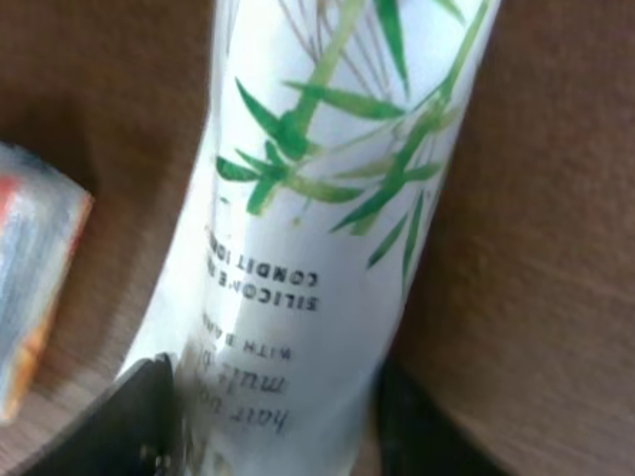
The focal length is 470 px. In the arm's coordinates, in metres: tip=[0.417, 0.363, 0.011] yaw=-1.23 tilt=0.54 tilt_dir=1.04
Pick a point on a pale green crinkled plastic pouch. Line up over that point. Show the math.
Pale green crinkled plastic pouch: at (351, 37)
Spot straight below the gripper: (262, 387)
Gap right in the image ≈ 0.022 m
Gap up in the image ≈ 0.060 m
Image right, in the arm's axes = (cos(yaw), sin(yaw)) = (cos(-1.23), sin(-1.23)) = (0.334, -0.942)
Image up, in the arm's axes = (-sin(yaw), cos(yaw)) = (0.942, 0.334)
Move = gap right × image right + gap up × image up = 0.022 × (0.334, -0.942) + 0.060 × (0.942, 0.334) = (0.064, -0.001) m
Goal = tip + move = (0.417, 0.363) + (0.064, -0.001) = (0.481, 0.362) m
Distance to move = √(0.064² + (-0.001)²) = 0.064 m
Already lined up (within 0.02 m)? 0.064 ≥ 0.02, so no
